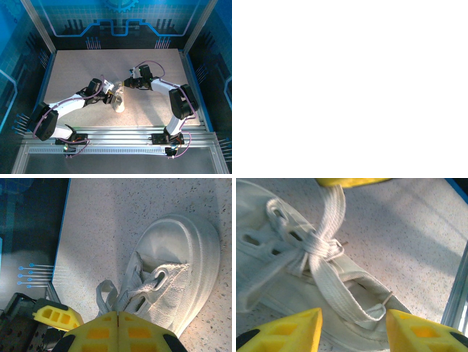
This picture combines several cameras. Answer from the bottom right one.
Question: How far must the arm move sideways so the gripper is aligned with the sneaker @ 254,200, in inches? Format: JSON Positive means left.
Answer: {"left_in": 3.9}

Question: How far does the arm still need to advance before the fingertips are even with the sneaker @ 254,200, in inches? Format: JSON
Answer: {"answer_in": 3.2}

